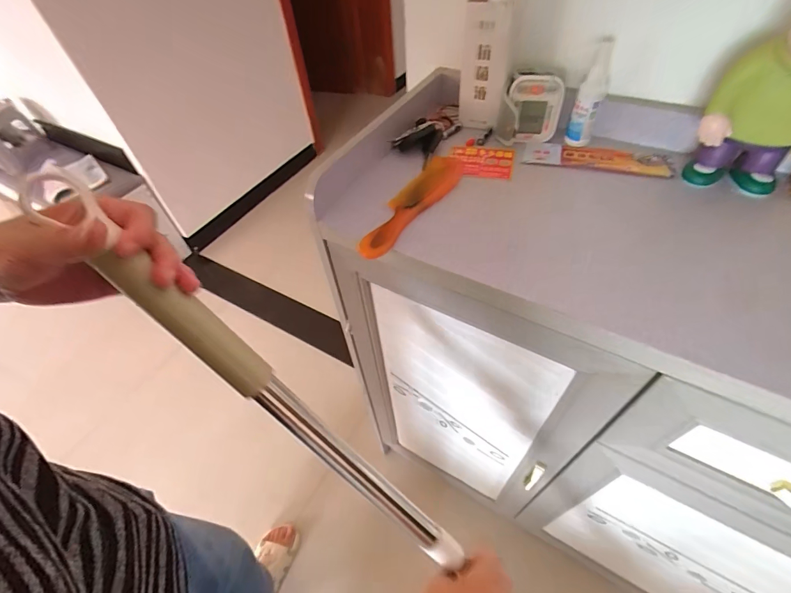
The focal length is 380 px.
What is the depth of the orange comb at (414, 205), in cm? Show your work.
Endpoints: (360, 255), (457, 158)
Actual span: about 16.8 cm
Span in pixels = sqrt((457 - 360)^2 + (255 - 158)^2) = 137 px
Depth = focal length * actual span / span in pixels = 380 * 16.8 / 137 = 46.6 cm
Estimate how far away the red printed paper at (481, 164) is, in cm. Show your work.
Endpoints: (449, 154), (514, 160)
Actual span: about 9.0 cm
Span in pixels = sqrt((514 - 449)^2 + (160 - 154)^2) = 65 px
Depth = focal length * actual span / span in pixels = 380 * 9.0 / 65 = 52.6 cm
